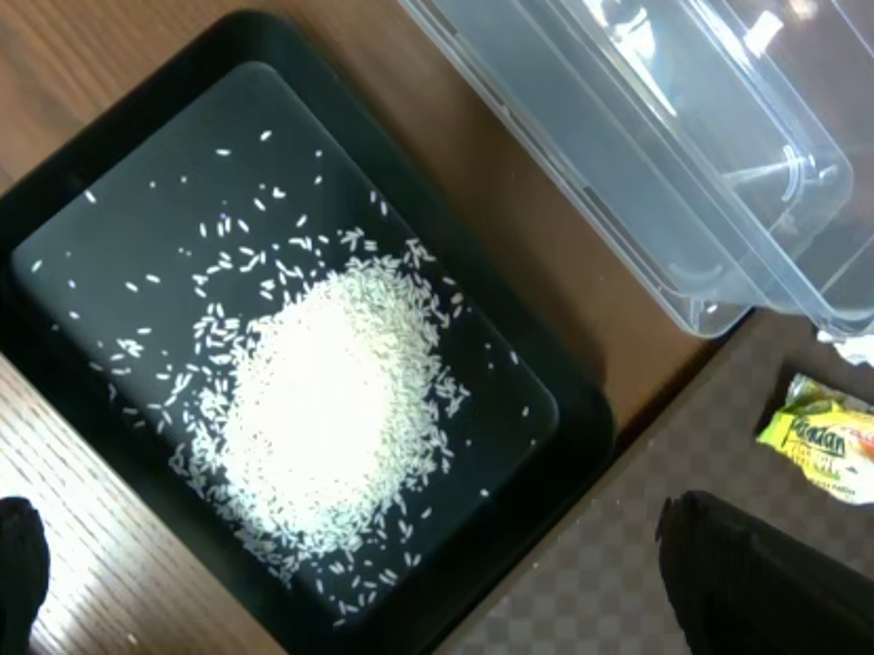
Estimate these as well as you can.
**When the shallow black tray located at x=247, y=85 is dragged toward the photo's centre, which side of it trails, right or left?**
Left.

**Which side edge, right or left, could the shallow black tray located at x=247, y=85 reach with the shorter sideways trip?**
Left.

